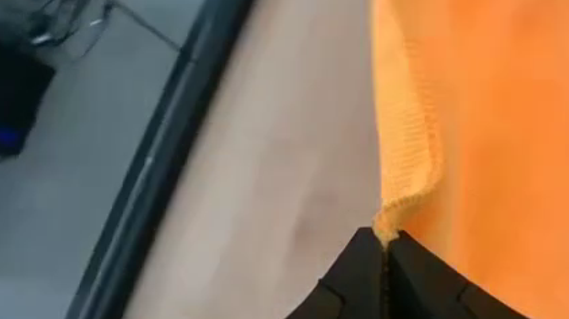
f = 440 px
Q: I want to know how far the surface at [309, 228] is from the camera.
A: About 27.7 centimeters
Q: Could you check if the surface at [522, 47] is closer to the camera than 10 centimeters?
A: No
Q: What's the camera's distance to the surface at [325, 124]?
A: About 29.4 centimeters
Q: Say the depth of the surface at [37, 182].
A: About 202.8 centimeters
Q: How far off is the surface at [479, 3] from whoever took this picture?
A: About 25.7 centimeters
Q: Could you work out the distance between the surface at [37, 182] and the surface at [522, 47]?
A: About 215.9 centimeters
